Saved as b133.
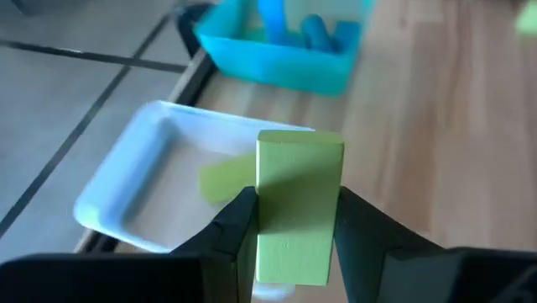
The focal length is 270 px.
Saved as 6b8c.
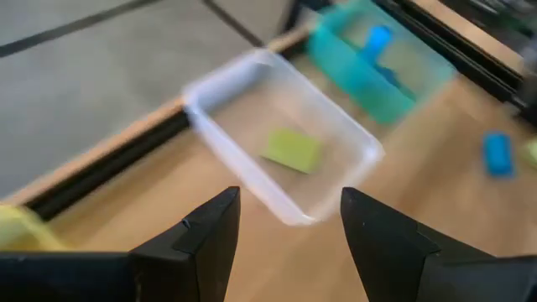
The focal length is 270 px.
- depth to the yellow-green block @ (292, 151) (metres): 0.3
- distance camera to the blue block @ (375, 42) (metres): 0.4
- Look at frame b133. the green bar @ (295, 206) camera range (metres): 0.1
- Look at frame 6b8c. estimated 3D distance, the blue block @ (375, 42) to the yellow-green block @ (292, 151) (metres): 0.2
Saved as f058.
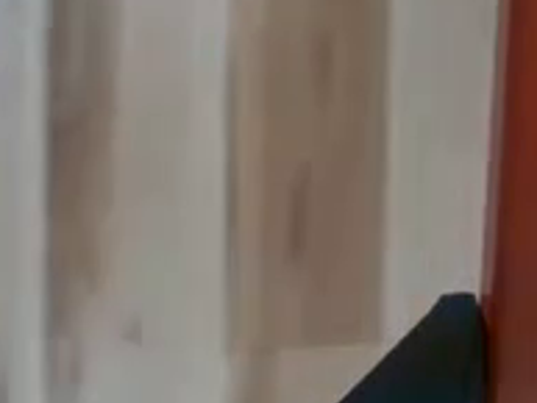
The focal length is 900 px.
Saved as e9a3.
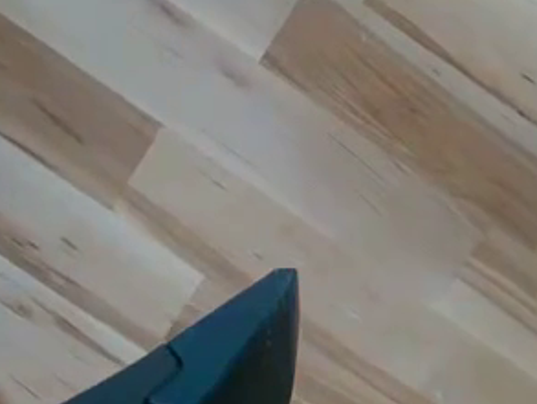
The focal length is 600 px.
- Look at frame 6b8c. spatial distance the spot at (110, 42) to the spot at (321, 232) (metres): 1.6
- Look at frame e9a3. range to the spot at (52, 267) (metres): 0.3
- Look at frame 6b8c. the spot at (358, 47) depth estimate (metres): 0.5
